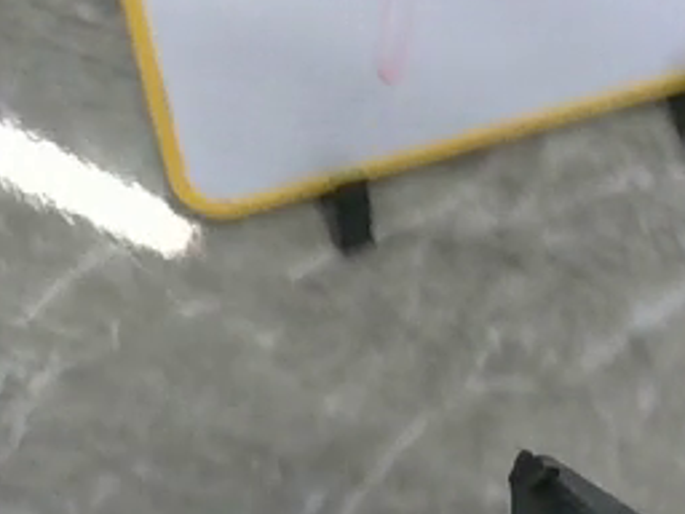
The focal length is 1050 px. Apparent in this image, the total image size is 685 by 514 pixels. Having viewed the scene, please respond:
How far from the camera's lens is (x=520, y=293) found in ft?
1.40

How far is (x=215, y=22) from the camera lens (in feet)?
1.11

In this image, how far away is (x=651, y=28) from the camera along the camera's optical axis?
39.5 centimetres

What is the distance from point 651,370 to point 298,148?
177mm

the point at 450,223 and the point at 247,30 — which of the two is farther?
the point at 450,223

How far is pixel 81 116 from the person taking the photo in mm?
394

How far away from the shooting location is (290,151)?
375mm

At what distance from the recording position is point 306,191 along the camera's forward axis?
38.7 centimetres

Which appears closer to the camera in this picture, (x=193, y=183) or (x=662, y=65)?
(x=193, y=183)

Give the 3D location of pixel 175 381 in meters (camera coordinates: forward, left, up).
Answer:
(0.397, 0.064, -0.048)

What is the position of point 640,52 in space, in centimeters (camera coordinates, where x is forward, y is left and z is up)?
(40.0, -11.0, 7.5)

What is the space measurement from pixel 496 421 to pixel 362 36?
0.16 meters

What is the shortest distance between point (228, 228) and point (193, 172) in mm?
42

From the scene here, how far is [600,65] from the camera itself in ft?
1.30

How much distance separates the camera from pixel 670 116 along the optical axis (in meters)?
0.44

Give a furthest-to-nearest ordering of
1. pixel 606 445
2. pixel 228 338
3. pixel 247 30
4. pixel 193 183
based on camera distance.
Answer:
pixel 606 445 → pixel 228 338 → pixel 193 183 → pixel 247 30

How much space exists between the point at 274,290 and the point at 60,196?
88 mm

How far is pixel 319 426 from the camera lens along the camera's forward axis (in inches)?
16.05

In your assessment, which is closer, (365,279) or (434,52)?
(434,52)

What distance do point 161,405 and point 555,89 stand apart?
7.43 inches

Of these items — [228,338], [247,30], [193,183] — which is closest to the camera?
[247,30]

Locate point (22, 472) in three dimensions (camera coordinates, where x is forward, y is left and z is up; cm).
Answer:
(38.4, 12.1, -8.1)
